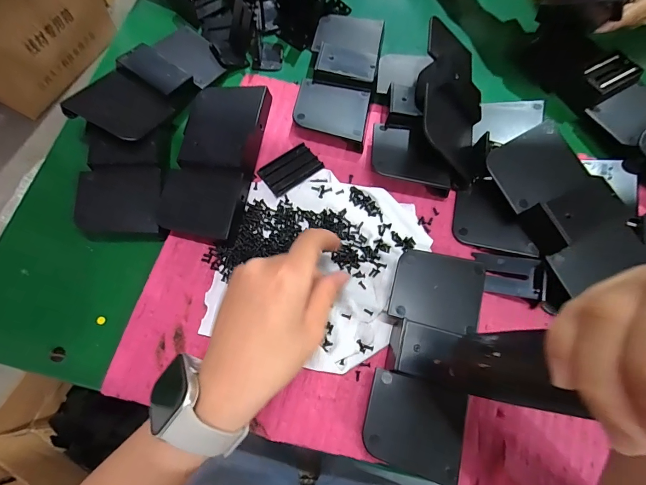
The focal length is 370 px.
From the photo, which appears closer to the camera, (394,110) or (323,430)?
(323,430)

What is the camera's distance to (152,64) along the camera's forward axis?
34.9 centimetres

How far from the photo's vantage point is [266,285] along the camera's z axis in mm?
218

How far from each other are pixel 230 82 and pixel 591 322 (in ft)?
1.25

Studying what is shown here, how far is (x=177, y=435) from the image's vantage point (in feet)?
0.67

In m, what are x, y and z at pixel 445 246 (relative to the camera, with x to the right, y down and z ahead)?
(0.109, 0.004, 0.330)

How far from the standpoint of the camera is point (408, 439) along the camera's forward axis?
0.26 metres

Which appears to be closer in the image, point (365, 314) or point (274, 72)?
point (365, 314)

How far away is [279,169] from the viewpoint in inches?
13.68

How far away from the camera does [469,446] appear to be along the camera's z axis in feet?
0.90

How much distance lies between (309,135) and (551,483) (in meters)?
0.35

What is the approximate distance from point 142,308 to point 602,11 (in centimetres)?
51.9

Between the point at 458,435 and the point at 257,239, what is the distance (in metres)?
0.22

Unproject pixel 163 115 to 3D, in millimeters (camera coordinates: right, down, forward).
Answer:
(-151, -120, 347)

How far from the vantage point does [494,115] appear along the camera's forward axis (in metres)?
0.37

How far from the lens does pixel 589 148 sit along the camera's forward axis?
1.240 ft

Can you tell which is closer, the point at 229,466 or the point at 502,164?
the point at 502,164

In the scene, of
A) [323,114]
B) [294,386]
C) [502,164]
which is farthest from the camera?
[323,114]

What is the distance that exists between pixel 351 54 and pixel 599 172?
10.29 inches

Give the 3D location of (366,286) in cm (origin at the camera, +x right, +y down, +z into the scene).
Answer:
(3.7, 3.8, 31.0)

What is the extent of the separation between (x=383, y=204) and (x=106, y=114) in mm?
265

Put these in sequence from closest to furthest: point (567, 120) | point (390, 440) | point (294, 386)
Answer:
point (390, 440) < point (294, 386) < point (567, 120)

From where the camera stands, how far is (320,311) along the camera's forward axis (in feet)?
0.82
